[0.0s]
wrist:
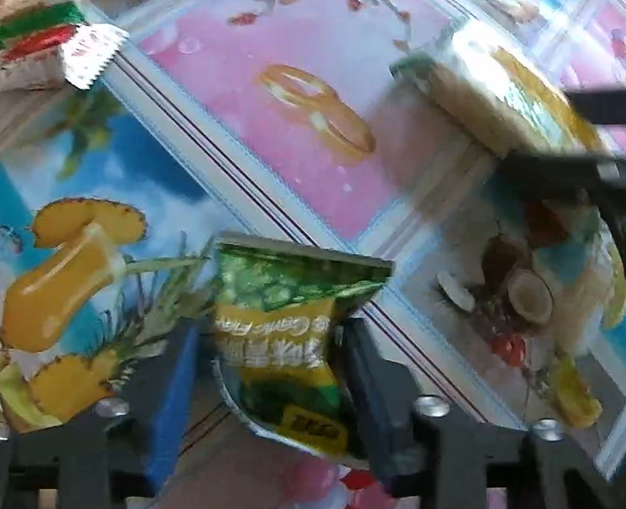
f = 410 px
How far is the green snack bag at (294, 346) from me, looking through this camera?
10.2 cm
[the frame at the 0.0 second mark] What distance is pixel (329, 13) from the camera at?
16.4 cm
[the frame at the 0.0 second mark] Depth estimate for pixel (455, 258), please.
14.3 cm
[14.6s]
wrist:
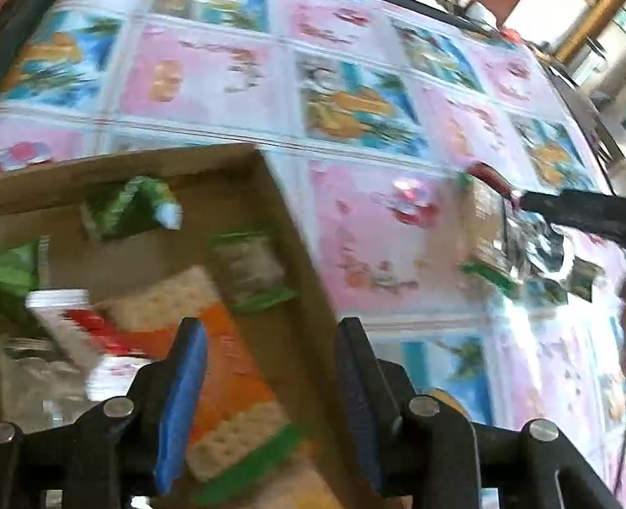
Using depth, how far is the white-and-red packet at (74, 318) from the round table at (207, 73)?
24.2 cm
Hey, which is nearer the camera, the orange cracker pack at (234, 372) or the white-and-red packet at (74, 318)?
The white-and-red packet
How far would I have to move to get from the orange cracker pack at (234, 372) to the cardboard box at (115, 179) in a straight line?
13.3 cm
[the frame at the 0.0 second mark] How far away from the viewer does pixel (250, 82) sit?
15.0 cm
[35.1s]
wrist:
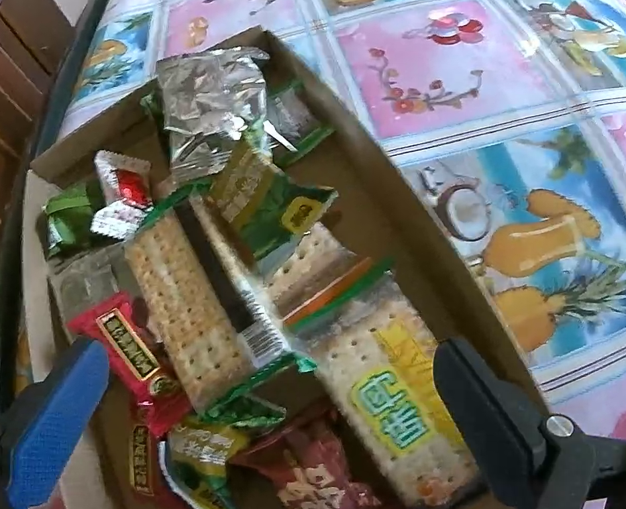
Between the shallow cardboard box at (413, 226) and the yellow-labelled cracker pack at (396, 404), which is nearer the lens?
The yellow-labelled cracker pack
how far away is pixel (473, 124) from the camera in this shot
22.5 cm
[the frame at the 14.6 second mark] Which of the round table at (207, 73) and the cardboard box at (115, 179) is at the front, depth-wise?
The cardboard box
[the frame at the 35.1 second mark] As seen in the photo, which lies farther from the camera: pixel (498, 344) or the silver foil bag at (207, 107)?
The silver foil bag at (207, 107)
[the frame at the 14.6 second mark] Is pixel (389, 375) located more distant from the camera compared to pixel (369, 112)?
No
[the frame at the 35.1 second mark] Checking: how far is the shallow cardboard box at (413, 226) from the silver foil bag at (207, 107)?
12.5 cm
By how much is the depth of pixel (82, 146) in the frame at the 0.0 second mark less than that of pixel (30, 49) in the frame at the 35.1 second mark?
86.7 cm
